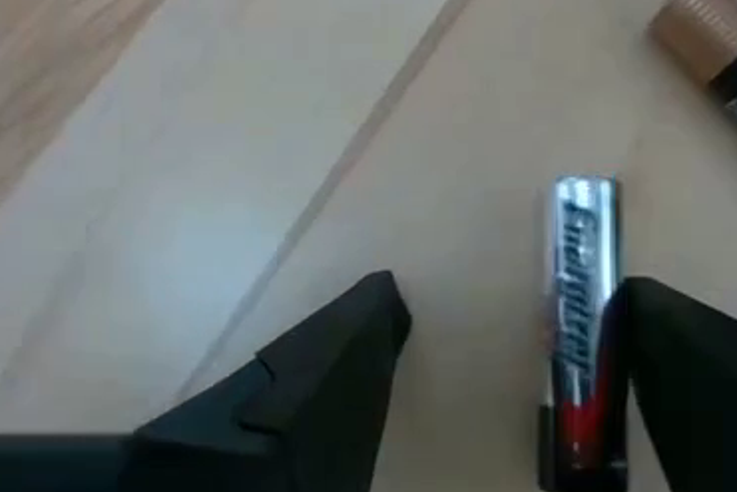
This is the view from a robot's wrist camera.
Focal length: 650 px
The side offset from the fingertips to the silver battery near (578, 325) works out to 1 centimetre right.
